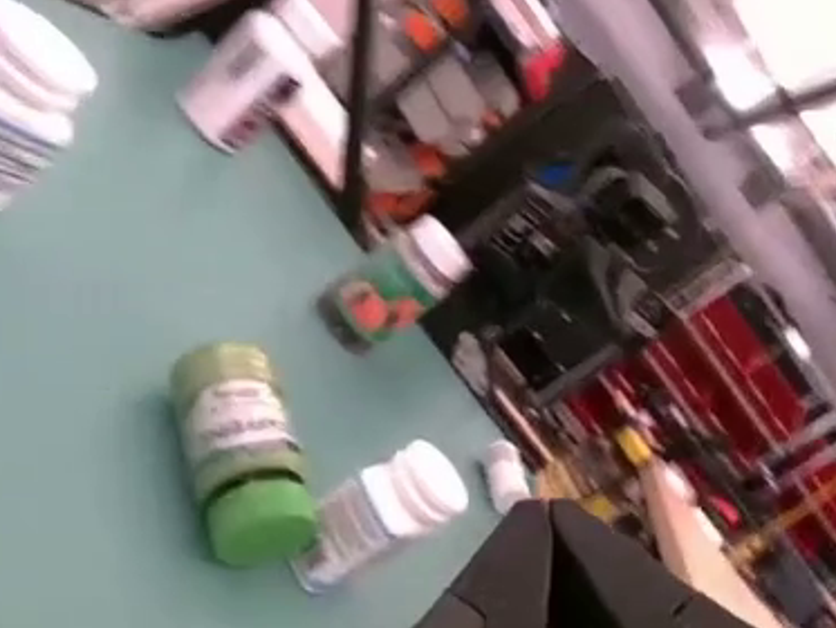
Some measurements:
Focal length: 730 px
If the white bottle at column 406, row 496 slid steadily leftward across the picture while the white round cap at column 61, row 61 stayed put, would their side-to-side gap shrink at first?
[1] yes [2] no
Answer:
1
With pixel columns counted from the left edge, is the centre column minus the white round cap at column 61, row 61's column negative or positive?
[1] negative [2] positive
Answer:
2
